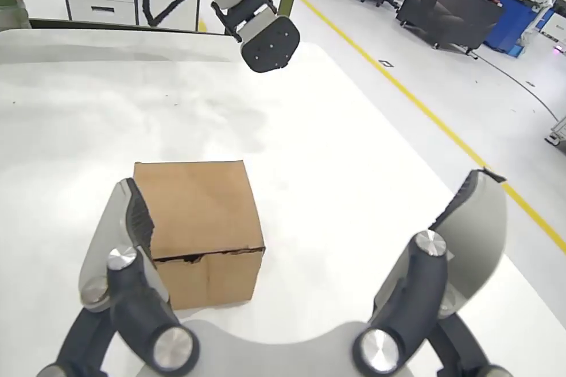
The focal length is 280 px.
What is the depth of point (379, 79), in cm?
236.2
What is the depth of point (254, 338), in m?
0.208
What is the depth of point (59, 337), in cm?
18.1
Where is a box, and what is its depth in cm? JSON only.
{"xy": [207, 248], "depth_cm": 16.0}
